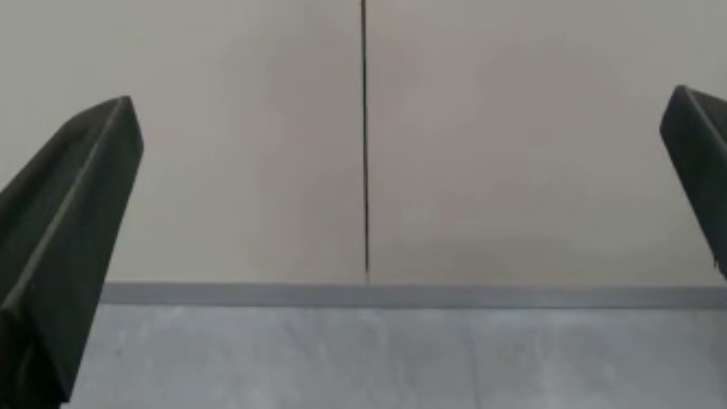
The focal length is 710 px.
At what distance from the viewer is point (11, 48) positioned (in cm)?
56.3

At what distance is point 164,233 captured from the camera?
719 mm

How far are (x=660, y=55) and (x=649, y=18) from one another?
3.9cm

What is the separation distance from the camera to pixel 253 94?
599 millimetres

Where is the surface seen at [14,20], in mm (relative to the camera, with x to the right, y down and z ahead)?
(-280, -147, 546)

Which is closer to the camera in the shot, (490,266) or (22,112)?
(22,112)

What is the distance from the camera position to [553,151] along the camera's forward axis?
2.116ft

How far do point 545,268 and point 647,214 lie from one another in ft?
0.399

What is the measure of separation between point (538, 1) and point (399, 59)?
0.392 feet

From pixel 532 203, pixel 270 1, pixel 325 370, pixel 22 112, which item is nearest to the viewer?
pixel 270 1

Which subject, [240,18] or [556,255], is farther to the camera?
[556,255]

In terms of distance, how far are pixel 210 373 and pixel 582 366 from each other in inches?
16.88

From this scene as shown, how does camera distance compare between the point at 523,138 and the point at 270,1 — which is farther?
the point at 523,138

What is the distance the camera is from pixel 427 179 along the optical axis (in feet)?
2.199

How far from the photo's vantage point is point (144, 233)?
2.352 ft

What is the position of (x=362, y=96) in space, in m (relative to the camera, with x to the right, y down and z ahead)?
(-0.001, -0.092, 0.603)

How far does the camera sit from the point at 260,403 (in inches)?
31.53

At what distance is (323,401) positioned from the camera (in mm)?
802

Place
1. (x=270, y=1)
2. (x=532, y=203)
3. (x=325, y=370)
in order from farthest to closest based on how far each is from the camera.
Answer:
(x=325, y=370) → (x=532, y=203) → (x=270, y=1)

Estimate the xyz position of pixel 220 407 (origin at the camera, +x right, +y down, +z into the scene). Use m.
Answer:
(-0.159, 0.227, 0.797)

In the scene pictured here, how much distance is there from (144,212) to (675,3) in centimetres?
51.4

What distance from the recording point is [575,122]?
2.035ft

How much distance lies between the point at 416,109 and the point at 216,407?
41.7 cm
